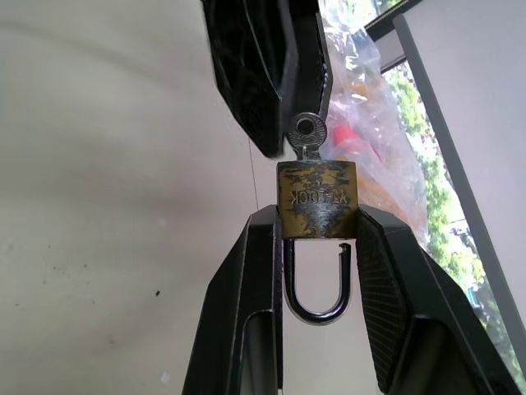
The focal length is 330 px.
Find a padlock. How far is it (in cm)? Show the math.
Pixel: (316, 189)
Edges: (277, 200), (356, 199)
Span in the image = √((356 − 277)² + (200 − 199)²) = 79 px
Actual span ≈ 2.5 cm
Distance from the camera = focal length × actual span ÷ span in the image = 330 × 2.5 ÷ 79 = 10.4 cm
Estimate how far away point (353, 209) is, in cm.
10.0
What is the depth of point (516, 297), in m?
0.564
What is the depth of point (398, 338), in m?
0.062
